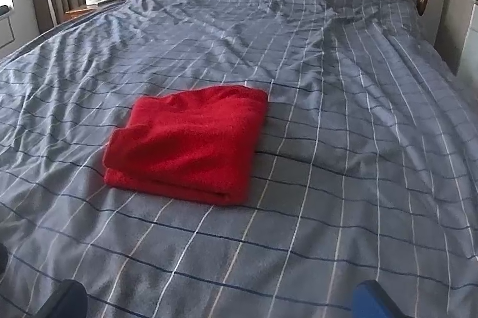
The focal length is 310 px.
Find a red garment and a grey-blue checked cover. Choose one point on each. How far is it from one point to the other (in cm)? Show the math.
Red garment: at (188, 143), depth ~ 36.3 cm
Grey-blue checked cover: at (366, 199), depth ~ 35.6 cm
Offset in the image plane ~ 22.8 cm
Depth offset = 36.3 - 35.6 = 0.7 cm
Distance = sqrt(offset in the image plane**2 + depth offset**2) = sqrt(22.8**2 + 0.7**2) = 22.8 cm
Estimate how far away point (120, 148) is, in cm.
35.3
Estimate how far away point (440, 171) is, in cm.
39.1
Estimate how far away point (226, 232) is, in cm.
31.9
